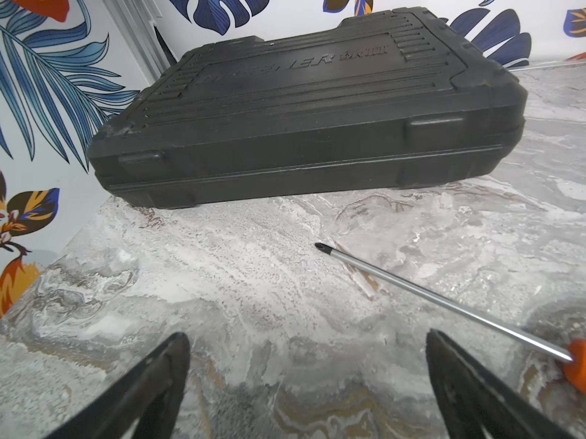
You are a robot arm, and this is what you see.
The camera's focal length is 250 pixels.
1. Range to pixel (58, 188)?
28.8 cm
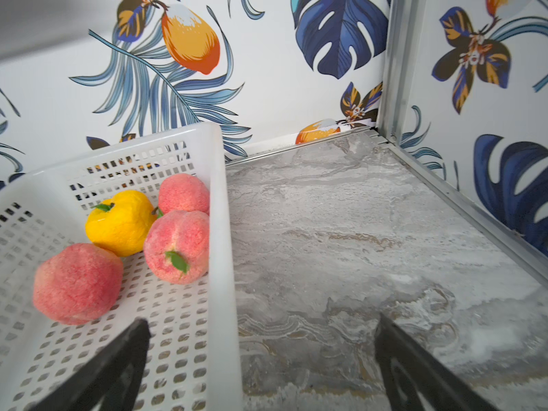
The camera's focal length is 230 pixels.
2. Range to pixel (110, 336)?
21.6 cm
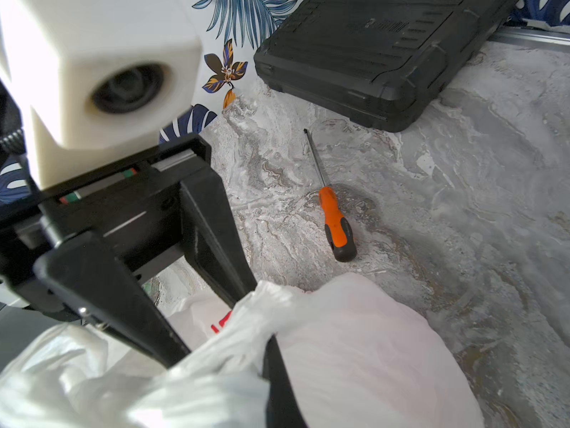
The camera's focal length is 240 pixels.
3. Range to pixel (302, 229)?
37.6 cm
